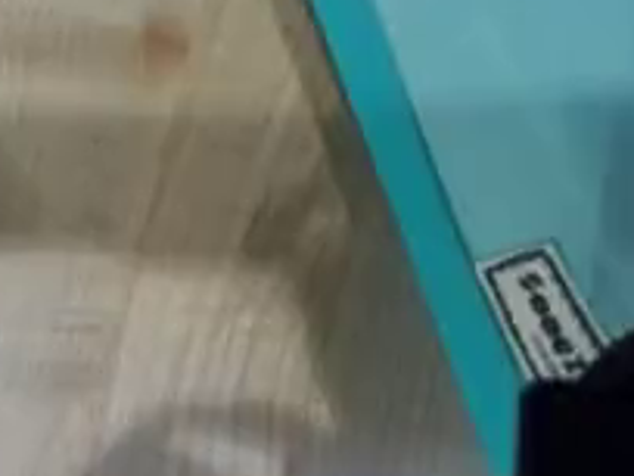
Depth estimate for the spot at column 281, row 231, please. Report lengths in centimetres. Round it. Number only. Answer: 26
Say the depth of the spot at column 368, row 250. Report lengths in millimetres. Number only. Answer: 262
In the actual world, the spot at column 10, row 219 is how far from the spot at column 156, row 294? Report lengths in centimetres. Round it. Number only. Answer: 3
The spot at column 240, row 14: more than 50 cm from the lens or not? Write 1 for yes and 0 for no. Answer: 0
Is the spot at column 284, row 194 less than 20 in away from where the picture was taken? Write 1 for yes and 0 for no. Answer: 1
